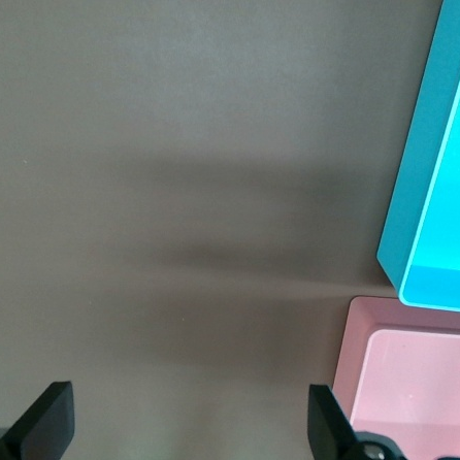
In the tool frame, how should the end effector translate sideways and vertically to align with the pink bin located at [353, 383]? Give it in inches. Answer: 6.7 inches to the right, 5.3 inches down
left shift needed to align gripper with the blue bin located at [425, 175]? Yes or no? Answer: No
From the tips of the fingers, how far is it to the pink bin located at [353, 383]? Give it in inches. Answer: 14.5 inches
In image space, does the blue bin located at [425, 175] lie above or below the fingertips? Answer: Above
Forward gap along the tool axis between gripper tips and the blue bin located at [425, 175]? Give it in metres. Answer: 0.239 metres
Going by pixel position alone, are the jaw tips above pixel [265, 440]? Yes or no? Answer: Yes
